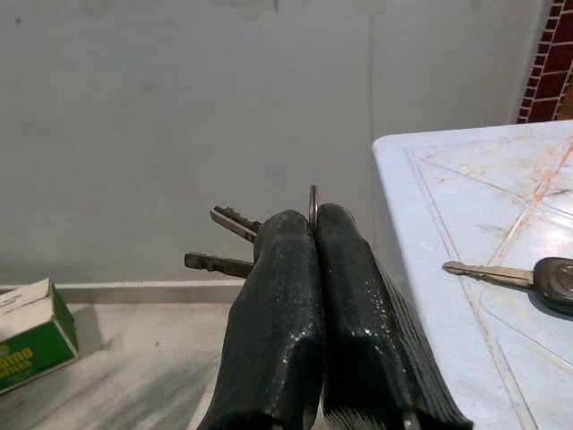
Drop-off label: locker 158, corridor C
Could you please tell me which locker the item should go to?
It should go to locker 158.
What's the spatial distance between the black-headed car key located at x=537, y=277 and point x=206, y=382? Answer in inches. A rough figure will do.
Taking depth into account, the black-headed car key located at x=537, y=277 and point x=206, y=382 are 36 inches apart.
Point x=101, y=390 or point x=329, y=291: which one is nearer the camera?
In this photo, of point x=101, y=390 and point x=329, y=291, the one closer to the camera is point x=329, y=291.
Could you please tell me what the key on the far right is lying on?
A white tabletop
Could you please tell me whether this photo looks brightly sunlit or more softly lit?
It looks softly lit, without any bright sunlight.
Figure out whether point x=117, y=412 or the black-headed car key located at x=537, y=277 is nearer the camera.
In the depth comparison of the black-headed car key located at x=537, y=277 and point x=117, y=412, the closer one is the black-headed car key located at x=537, y=277.
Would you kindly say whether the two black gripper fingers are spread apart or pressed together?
The two fingers are pressed together.
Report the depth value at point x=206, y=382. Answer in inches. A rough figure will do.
The distance between the lens and point x=206, y=382 is 37 inches.
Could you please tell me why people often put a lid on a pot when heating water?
A lid keeps the heat in, so the water boils sooner.
